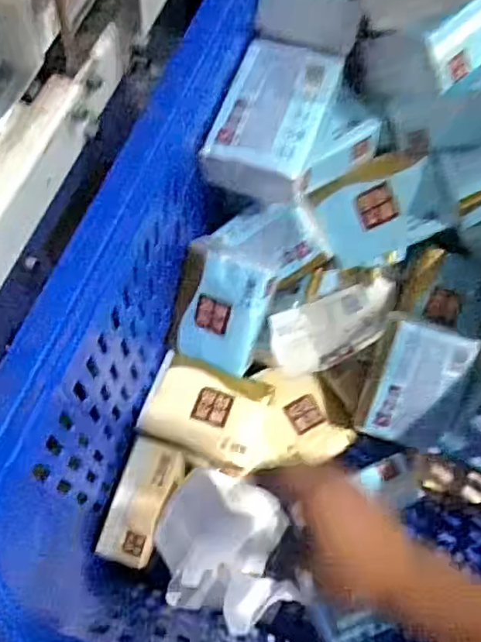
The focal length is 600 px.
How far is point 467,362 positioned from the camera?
581 millimetres

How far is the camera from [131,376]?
21.31 inches

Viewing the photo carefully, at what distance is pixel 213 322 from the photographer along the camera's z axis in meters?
0.590

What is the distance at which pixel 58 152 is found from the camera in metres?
0.458

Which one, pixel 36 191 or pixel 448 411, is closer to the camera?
pixel 36 191

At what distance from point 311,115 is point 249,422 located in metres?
0.290

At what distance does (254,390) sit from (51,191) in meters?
0.271

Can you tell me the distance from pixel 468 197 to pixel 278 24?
22.3cm

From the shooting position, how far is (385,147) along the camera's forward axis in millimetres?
567

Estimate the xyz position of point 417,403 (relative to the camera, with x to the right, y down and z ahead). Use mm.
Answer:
(175, 82, 592)

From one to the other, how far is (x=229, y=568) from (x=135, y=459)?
138 mm

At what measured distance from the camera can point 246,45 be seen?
526 mm

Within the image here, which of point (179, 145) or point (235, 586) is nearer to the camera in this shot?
point (179, 145)

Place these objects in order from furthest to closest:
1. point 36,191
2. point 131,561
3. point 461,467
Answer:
point 461,467 → point 131,561 → point 36,191

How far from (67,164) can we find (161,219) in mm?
87

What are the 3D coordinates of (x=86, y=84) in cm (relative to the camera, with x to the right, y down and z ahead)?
(-12.0, -18.4, 46.8)

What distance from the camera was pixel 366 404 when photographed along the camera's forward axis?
609 millimetres

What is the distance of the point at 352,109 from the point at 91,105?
9.24 inches

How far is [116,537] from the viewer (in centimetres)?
55.0

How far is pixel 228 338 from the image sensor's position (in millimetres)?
590

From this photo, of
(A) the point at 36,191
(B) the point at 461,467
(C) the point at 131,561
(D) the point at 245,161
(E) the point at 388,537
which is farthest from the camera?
(B) the point at 461,467

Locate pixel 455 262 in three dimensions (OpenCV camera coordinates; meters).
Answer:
(0.215, -0.058, 0.605)

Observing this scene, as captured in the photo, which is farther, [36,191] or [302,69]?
[302,69]
